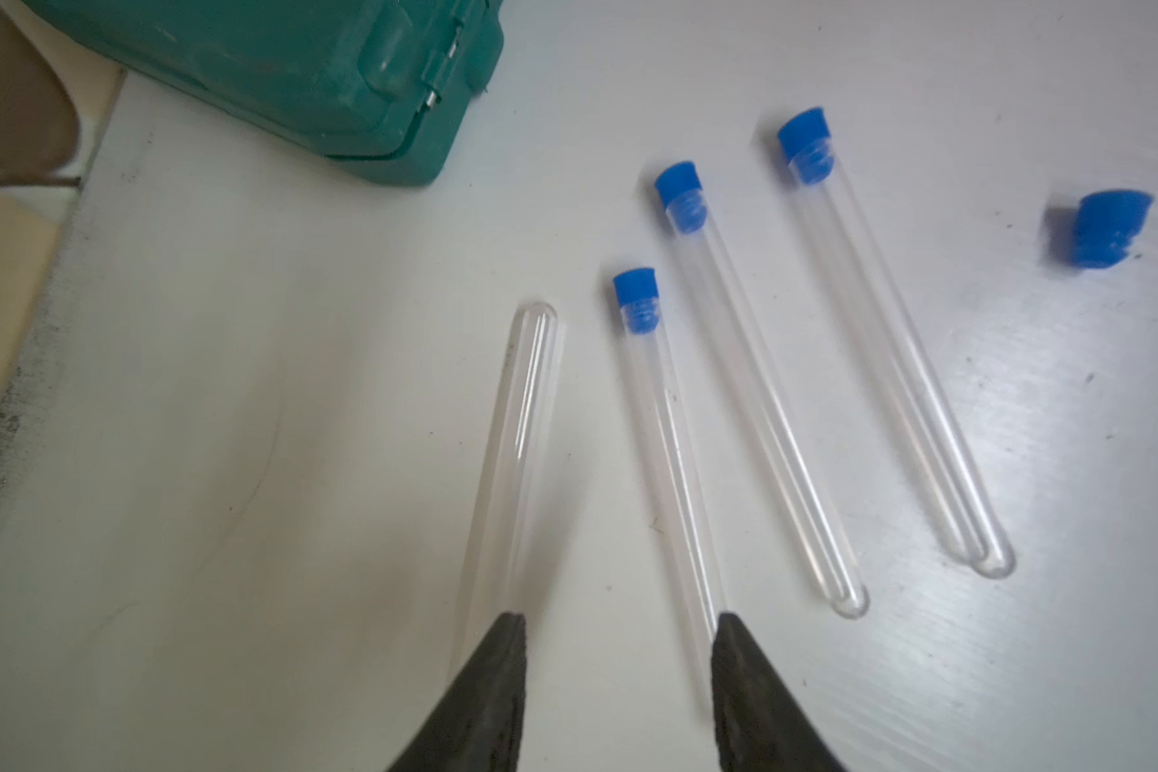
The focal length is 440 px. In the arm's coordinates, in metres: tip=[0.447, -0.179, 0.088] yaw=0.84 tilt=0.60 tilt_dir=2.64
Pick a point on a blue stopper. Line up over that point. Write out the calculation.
Blue stopper: pixel (1112, 213)
Spot straight below the gripper: (647, 556)
Error right in the picture ≈ 0.155 m
Error up in the picture ≈ 0.109 m
Picture right, in the arm's axes = (cos(yaw), sin(yaw)) = (cos(0.84), sin(0.84)) = (0.667, 0.745)
Picture up, in the arm's axes = (-sin(yaw), cos(yaw)) = (-0.745, 0.667)
Move = error right · picture right + error up · picture up = 0.155 · (0.667, 0.745) + 0.109 · (-0.745, 0.667) = (0.022, 0.188) m
Target = tip + move = (0.447, -0.179) + (0.022, 0.188) = (0.469, 0.009) m
Distance to move = √(0.022² + 0.188²) = 0.189 m
Lined up before the move (within 0.02 m)? 0.189 ≥ 0.02, so no
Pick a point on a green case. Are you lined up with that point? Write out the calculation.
Green case: pixel (357, 77)
Spot straight below the gripper: (647, 556)
Error right in the picture ≈ -0.083 m
Error up in the picture ≈ 0.145 m
Picture right, in the arm's axes = (cos(yaw), sin(yaw)) = (cos(0.84), sin(0.84)) = (0.667, 0.745)
Picture up, in the arm's axes = (-sin(yaw), cos(yaw)) = (-0.745, 0.667)
Move = error right · picture right + error up · picture up = -0.083 · (0.667, 0.745) + 0.145 · (-0.745, 0.667) = (-0.163, 0.035) m
Target = tip + move = (0.447, -0.179) + (-0.163, 0.035) = (0.284, -0.144) m
Distance to move = √((-0.163)² + 0.035²) = 0.167 m
Lined up (within 0.02 m)? 0.167 ≥ 0.02, so no
